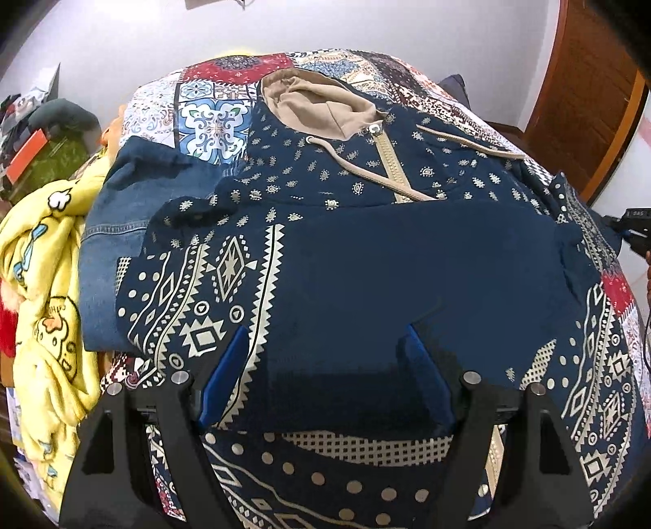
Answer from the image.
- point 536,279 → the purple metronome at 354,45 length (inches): not found
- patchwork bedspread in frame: 1
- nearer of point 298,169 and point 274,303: point 274,303
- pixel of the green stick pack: not visible
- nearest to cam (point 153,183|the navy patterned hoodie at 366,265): navy patterned hoodie at 366,265
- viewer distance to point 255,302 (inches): 5.9
